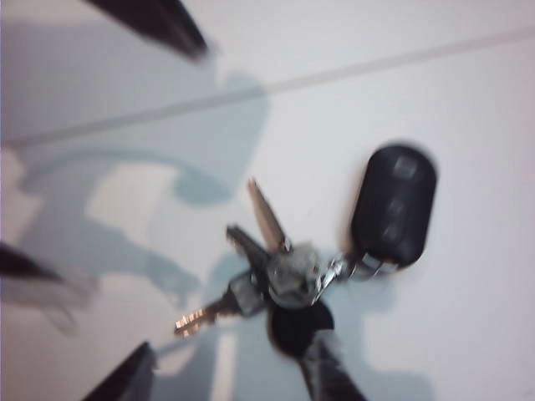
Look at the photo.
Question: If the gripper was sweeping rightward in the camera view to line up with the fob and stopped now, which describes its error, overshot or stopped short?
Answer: stopped short

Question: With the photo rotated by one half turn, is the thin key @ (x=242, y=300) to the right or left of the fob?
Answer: right

